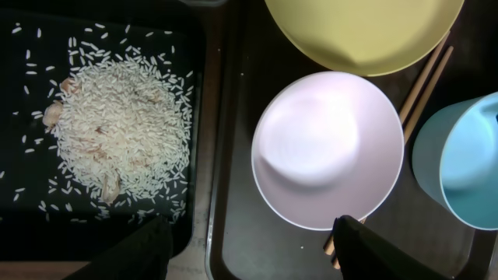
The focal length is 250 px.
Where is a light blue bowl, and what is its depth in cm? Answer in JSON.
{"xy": [455, 147], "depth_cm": 25.6}
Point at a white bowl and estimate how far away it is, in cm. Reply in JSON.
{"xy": [329, 144], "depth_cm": 23.4}
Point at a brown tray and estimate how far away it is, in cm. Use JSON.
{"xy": [257, 242], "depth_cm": 23.8}
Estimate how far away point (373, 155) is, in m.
0.219
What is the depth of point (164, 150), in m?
0.214
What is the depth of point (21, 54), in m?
0.191
